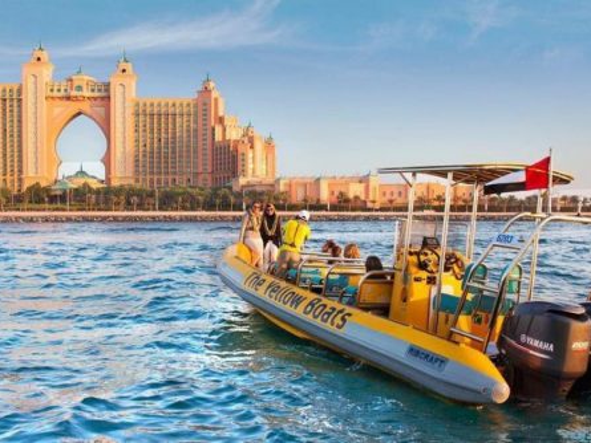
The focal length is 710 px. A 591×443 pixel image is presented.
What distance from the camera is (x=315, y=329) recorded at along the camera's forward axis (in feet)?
32.7

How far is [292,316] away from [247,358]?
908 millimetres

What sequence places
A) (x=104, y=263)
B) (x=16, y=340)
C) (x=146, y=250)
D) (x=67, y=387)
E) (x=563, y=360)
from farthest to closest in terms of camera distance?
(x=146, y=250), (x=104, y=263), (x=16, y=340), (x=67, y=387), (x=563, y=360)

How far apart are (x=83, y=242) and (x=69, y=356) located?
3746cm

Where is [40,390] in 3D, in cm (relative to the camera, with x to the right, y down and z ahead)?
(-308, 205, 856)

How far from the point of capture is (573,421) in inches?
295

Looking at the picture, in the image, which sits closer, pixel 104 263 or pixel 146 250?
pixel 104 263

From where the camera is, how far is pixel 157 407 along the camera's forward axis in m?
7.97

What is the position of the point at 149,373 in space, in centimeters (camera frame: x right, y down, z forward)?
(-195, 203, 950)

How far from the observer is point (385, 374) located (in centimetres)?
919

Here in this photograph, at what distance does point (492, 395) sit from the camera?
7.11 meters

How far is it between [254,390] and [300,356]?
6.04ft

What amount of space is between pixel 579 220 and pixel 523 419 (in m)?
2.15

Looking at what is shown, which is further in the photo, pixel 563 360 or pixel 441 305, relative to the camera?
pixel 441 305

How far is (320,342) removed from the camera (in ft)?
34.0

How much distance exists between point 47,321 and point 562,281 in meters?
14.4

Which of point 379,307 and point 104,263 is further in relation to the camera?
point 104,263

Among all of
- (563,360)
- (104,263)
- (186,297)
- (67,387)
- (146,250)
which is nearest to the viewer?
(563,360)

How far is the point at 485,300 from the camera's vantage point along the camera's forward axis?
856 centimetres

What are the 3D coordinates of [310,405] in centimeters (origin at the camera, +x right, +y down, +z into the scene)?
(17, 210, 816)

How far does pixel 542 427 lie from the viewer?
7250 mm

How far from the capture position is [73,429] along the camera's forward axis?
7.11 metres

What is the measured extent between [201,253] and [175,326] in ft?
72.4
